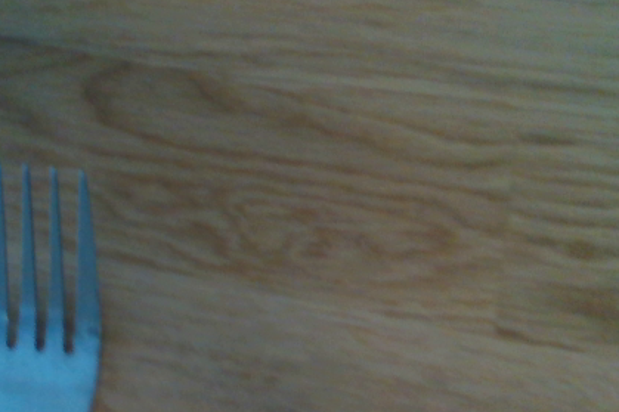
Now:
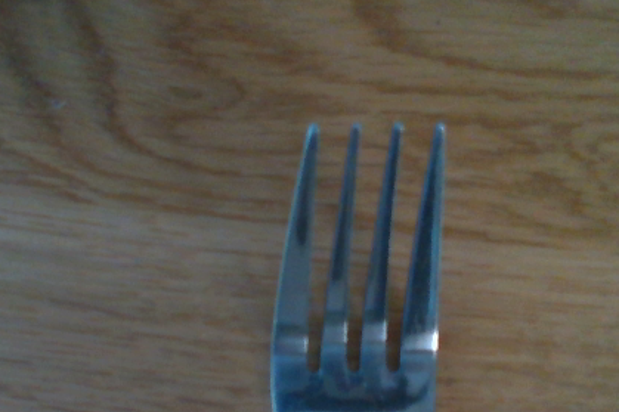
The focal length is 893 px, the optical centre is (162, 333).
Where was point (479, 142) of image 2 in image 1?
[164, 194]
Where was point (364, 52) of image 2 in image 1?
[90, 121]
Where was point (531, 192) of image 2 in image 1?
[196, 234]
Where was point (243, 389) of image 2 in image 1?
out of view
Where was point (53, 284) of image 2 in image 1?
out of view
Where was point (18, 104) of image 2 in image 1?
out of view
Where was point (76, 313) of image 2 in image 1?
out of view
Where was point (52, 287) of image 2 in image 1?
out of view
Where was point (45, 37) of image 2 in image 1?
out of view
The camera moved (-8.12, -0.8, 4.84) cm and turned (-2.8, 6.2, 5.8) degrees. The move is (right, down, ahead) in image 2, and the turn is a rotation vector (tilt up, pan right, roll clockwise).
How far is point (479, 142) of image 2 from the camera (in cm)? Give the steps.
Match in image 1: (164, 194)
Lens distortion: small
Corrected for the turn = (164, 194) rotated by (2.8, -6.2, -5.8) degrees = (50, 153)
Parallax in x = 50 - 479 = -429 px
Pixels from centre = 50 - 162 = -112 px
Depth = (focal length * move right - pixels from centre * move ahead) / parallax = (893 * (-8.12) - (-112) * 4.84) / (-429) = (-7251.16 - (-542.08)) / (-429) = -6709.08 / (-429) = 15.6 cm
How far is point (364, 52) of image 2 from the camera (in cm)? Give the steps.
Match in image 1: (90, 121)
Lens distortion: small
Corrected for the turn = (90, 121) rotated by (2.8, -6.2, -5.8) degrees = (-34, 84)
Parallax in x = -34 - 364 = -398 px
Pixels from centre = -34 - 162 = -196 px
Depth = (focal length * move right - pixels from centre * move ahead) / parallax = (893 * (-8.12) - (-196) * 4.84) / (-398) = (-7251.16 - (-948.64)) / (-398) = -6302.52 / (-398) = 15.8 cm
